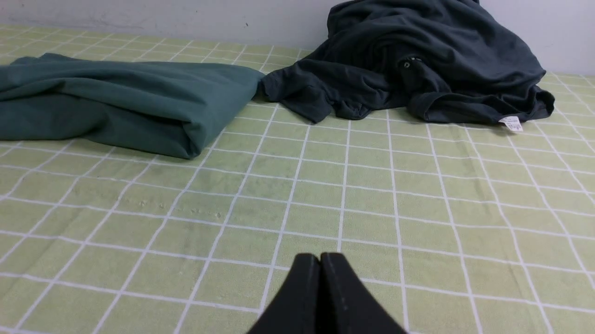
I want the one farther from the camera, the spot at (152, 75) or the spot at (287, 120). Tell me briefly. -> The spot at (287, 120) is further.
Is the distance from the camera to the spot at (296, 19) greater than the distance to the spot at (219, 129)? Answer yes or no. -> yes
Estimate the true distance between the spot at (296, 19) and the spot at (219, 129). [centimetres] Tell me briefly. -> Somewhere around 34.4 cm.
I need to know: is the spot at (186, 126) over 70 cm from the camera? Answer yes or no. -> no
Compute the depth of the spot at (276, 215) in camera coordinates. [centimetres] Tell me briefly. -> About 37.0 cm.
